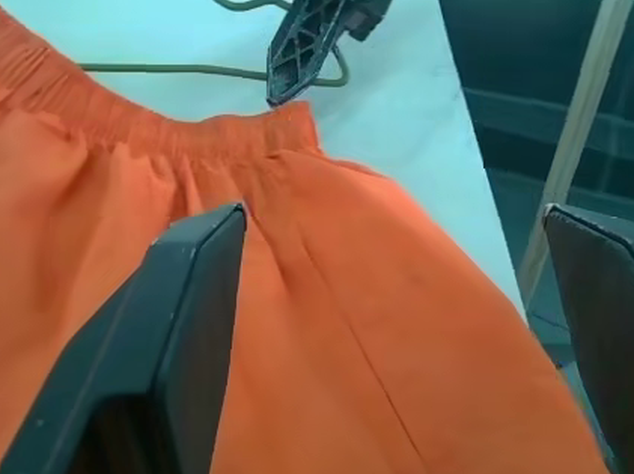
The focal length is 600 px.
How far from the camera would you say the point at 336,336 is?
204mm

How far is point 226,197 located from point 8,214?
0.270 feet

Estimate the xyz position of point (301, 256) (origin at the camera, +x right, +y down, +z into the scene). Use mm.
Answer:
(-6, 7, 231)

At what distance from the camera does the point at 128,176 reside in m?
0.26

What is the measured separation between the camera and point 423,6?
45.1 cm

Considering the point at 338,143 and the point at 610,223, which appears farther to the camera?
the point at 338,143

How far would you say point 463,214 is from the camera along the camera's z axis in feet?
0.86

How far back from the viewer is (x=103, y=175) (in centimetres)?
25.4

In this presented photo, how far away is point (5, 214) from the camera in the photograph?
0.731 feet

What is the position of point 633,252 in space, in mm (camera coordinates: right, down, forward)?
(41, 2, 76)

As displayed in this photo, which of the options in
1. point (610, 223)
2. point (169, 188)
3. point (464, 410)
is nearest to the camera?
point (610, 223)

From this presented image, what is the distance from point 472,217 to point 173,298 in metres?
0.21

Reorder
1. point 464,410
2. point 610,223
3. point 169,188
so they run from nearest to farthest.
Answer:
point 610,223
point 464,410
point 169,188

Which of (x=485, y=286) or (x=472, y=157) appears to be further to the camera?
(x=472, y=157)

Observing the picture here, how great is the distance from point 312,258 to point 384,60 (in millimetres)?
197

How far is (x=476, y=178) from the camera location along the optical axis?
29.0 centimetres

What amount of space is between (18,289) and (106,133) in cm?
9.2

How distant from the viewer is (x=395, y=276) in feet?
0.71

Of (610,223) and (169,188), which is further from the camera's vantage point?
(169,188)

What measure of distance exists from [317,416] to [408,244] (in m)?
0.08

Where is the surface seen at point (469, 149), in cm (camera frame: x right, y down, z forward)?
(8.1, -4.6, 31.0)

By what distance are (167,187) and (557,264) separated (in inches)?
7.47

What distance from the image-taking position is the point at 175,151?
0.27 meters
